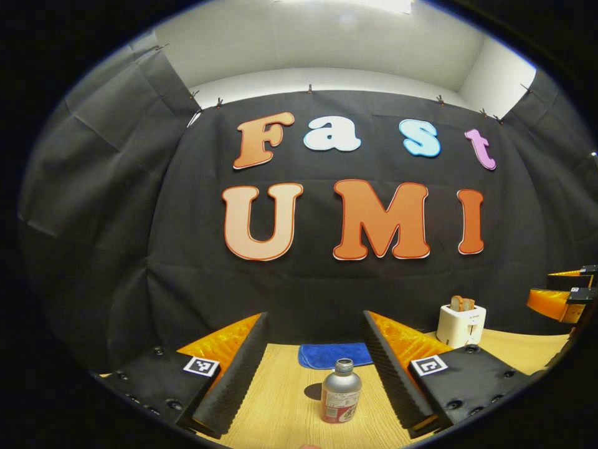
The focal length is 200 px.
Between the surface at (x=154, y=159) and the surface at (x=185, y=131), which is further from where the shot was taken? The surface at (x=185, y=131).
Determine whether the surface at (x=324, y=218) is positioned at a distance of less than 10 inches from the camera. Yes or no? No.
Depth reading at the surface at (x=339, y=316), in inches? 21.6 inches.
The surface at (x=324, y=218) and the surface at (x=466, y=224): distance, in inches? 20.5 inches.
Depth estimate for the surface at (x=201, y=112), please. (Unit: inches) 31.4 inches.
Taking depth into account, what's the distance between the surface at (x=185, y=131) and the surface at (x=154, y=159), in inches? 10.4 inches.
